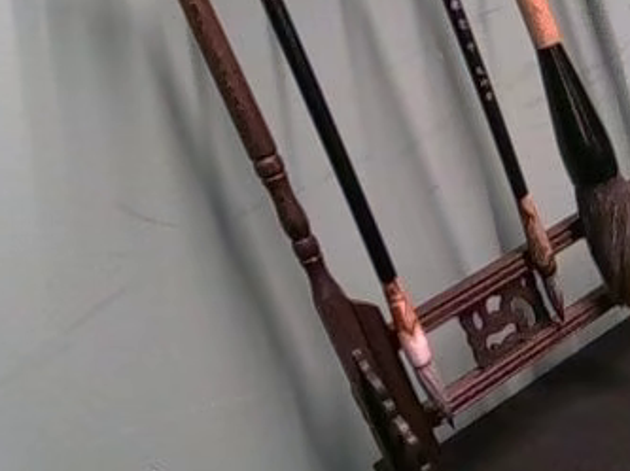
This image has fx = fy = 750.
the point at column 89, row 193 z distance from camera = 0.410 meters
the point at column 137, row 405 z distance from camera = 0.429 meters
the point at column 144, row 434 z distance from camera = 0.431 meters
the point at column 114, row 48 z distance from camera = 0.405 meters
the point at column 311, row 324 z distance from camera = 0.459 meters
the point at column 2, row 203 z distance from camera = 0.399 meters
